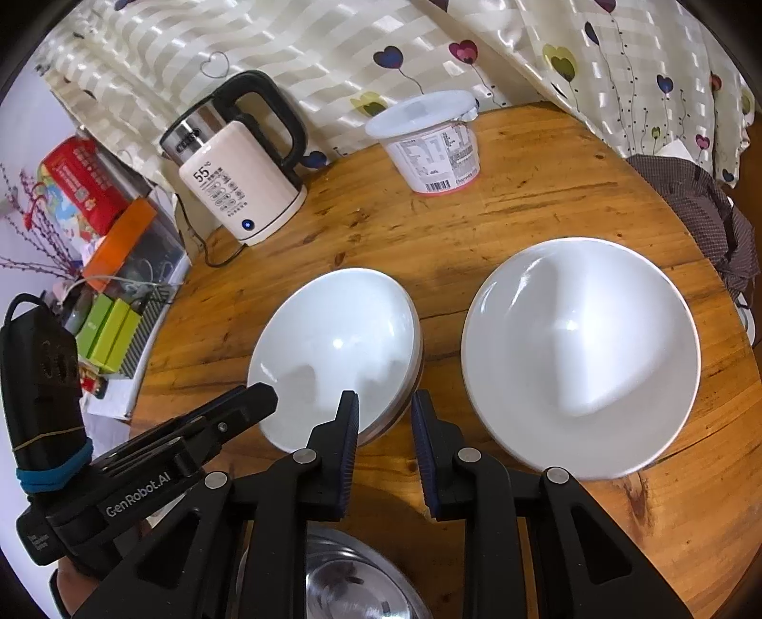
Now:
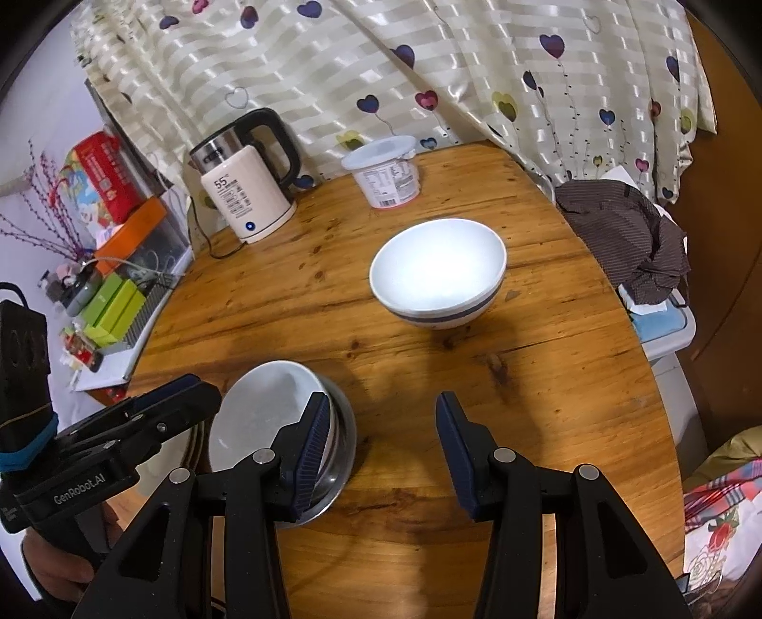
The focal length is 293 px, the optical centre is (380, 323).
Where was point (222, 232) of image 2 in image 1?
[218, 231]
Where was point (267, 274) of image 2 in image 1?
[272, 297]
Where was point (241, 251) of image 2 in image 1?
[241, 256]
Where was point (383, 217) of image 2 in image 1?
[434, 208]
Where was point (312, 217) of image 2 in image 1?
[328, 207]
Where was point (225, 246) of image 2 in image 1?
[222, 250]
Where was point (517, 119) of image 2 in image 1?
[575, 79]
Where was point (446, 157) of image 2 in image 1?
[497, 122]
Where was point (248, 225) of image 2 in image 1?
[245, 223]
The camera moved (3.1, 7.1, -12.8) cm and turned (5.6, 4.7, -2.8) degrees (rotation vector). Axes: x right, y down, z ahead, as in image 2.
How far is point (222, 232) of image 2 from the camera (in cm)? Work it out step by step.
In image 1: (218, 231)
Lens distortion: too large to triangulate
Depth ≈ 69.3 cm
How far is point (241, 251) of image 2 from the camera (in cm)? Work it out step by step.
In image 1: (241, 256)
Lens distortion: too large to triangulate
Depth ≈ 54.2 cm
